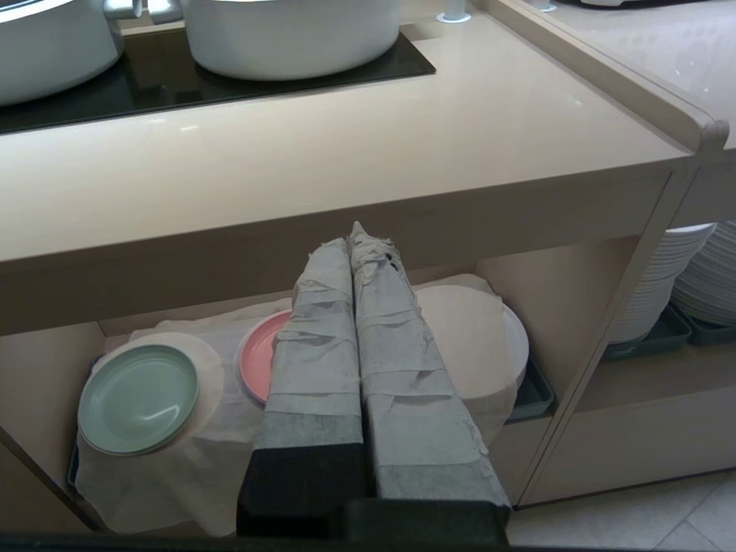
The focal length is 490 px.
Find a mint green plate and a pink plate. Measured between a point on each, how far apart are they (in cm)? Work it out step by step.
Mint green plate: at (139, 399), depth ≈ 78.3 cm
Pink plate: at (257, 342), depth ≈ 84.2 cm
Offset across the image ≈ 20.2 cm
Depth offset = 84.2 − 78.3 = 5.9 cm
Total distance = √(offset across the image² + depth offset²) = √(20.2² + 5.9²) = 21.0 cm
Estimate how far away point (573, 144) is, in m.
0.49
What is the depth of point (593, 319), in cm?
65.3
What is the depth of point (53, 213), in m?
0.47
